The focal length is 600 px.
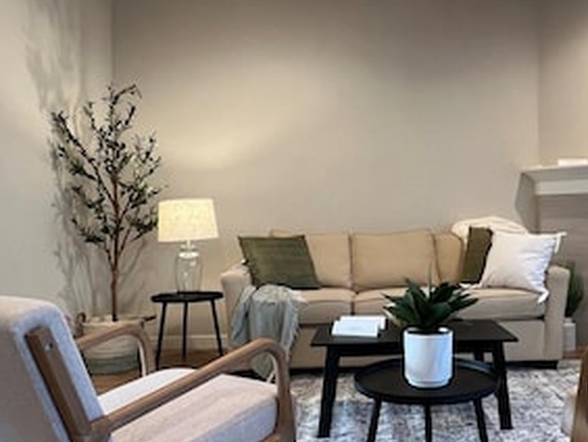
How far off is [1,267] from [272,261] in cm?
148

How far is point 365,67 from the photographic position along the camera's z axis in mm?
4704

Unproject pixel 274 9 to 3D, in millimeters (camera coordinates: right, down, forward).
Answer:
(-104, -1615, 4737)

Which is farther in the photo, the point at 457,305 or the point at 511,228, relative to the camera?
the point at 511,228

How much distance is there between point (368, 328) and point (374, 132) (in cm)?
230

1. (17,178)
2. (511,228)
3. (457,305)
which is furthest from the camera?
(511,228)

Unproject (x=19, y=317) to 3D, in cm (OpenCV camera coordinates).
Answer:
(-54, 20, 139)

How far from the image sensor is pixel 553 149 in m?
4.42

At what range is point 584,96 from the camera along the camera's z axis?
4.19 metres

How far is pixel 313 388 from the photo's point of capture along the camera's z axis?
3478 millimetres

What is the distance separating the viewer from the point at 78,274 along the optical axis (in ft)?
13.8

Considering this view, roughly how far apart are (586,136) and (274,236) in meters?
2.43

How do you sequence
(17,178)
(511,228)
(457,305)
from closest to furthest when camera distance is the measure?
1. (457,305)
2. (17,178)
3. (511,228)

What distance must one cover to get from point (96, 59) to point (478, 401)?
12.3 ft

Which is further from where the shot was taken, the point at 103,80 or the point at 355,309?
the point at 103,80

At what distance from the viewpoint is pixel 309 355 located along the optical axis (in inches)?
145

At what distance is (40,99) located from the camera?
3712mm

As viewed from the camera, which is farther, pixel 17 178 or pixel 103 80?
pixel 103 80

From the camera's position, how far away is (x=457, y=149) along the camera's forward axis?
463cm

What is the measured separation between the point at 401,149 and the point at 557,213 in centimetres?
132

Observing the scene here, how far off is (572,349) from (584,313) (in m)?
0.35

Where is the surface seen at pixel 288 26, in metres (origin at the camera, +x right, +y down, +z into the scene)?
(0.01, -1.49, 4.73)

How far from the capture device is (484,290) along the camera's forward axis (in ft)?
11.9
